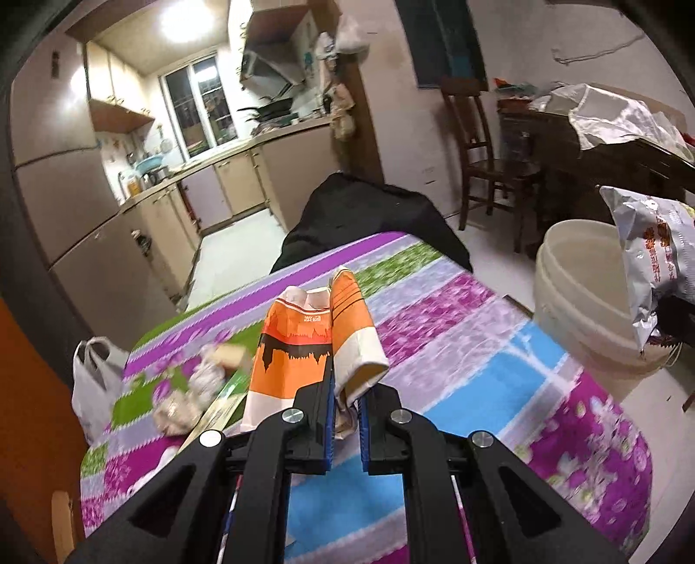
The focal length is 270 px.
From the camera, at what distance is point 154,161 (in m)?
2.096

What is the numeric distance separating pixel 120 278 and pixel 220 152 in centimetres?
249.0

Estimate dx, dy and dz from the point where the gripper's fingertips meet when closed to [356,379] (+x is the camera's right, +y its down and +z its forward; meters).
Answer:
(0.004, -0.006, -0.042)

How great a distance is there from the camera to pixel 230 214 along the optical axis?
2.771 meters

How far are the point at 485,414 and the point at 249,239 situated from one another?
2333 mm

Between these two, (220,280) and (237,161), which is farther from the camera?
(237,161)

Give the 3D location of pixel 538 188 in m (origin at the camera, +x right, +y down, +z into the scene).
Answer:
(1.114, -0.624, 1.156)

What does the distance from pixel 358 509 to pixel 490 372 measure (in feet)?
0.557

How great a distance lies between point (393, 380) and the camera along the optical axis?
9.55 inches

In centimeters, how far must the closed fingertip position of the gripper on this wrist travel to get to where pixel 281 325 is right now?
3.9

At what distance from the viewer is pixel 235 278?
1690 mm

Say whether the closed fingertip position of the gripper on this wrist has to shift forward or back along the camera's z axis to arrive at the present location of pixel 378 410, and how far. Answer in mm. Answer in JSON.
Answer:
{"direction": "back", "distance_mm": 47}

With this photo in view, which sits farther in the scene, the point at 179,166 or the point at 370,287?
the point at 179,166

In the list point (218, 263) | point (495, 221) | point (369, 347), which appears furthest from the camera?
point (218, 263)

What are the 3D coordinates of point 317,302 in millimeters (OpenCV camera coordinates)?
(-16, 4, 144)

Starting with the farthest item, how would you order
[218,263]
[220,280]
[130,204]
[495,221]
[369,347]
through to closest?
[218,263] > [220,280] > [495,221] > [130,204] > [369,347]

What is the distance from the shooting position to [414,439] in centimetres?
6.6

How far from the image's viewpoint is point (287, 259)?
1287 millimetres

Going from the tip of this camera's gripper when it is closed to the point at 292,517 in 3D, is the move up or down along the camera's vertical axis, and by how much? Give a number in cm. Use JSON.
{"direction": "down", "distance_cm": 14.1}

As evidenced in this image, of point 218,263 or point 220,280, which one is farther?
point 218,263

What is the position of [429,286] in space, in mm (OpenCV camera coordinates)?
(109, -12, 340)

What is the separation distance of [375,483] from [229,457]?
15.5 cm

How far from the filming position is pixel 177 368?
0.316m

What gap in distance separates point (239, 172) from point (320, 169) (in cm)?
161.6

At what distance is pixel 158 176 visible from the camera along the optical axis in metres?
2.130

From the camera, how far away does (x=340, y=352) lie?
9.9 centimetres

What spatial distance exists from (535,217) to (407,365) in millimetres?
1629
